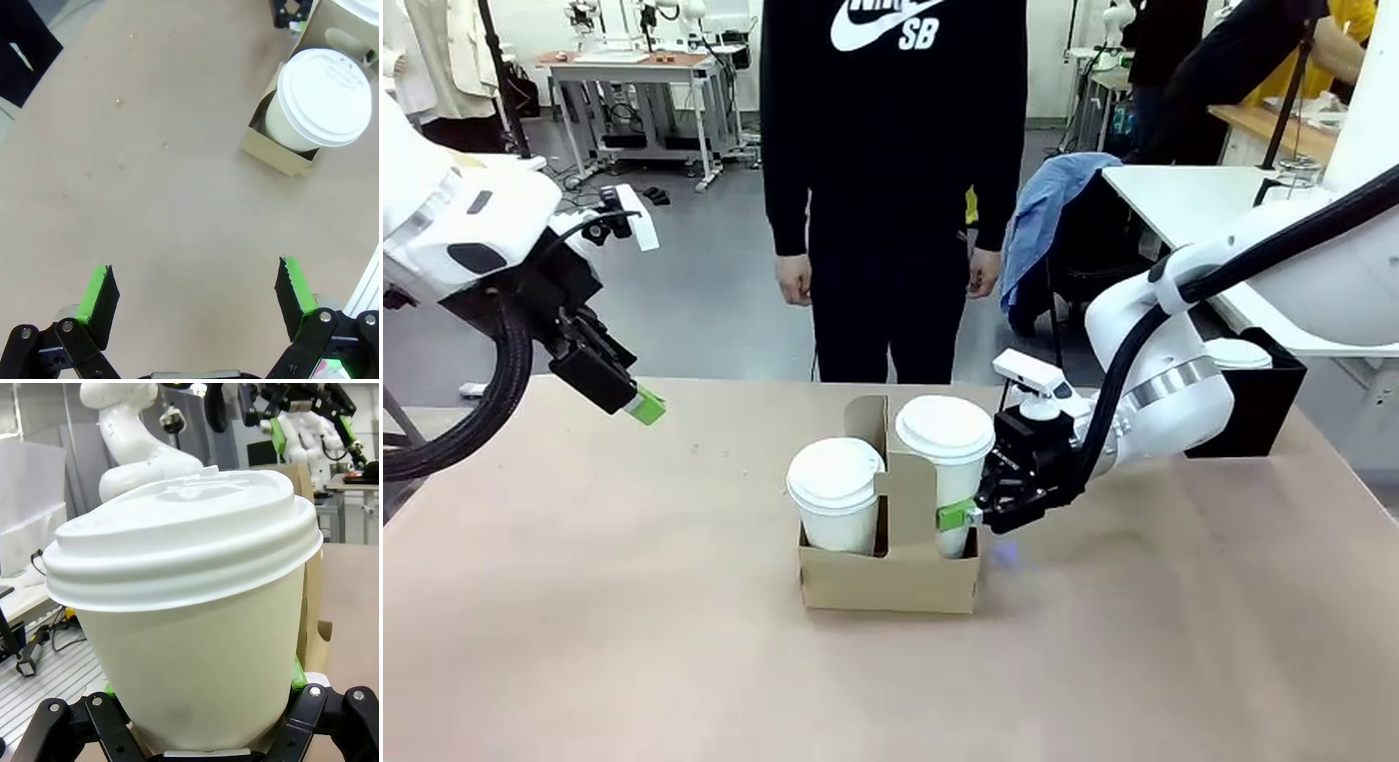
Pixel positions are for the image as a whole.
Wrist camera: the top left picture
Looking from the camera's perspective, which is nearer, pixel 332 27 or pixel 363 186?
pixel 332 27

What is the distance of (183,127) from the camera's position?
1.318 feet

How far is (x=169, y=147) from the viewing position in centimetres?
40.0

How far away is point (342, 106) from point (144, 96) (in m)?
0.287

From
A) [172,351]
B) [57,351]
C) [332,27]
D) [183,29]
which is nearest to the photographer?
[57,351]

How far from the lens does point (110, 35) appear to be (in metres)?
0.430

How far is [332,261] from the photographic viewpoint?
368 mm

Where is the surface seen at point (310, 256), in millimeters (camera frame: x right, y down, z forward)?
(170, 93, 370)

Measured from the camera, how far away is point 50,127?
41.6cm

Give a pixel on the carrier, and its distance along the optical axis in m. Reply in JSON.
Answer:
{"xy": [276, 149], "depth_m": 0.314}

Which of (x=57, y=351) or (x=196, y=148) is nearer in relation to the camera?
(x=57, y=351)

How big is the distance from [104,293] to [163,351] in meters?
0.306

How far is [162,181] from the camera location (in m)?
0.395

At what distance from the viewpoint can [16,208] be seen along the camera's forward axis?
0.405 metres

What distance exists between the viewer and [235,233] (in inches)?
14.99

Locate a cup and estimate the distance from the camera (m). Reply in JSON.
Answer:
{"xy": [323, 98], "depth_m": 0.215}

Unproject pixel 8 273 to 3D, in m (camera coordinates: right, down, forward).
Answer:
(-0.298, 0.137, 0.393)

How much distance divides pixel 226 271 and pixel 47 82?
41.9cm

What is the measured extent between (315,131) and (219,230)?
204 millimetres
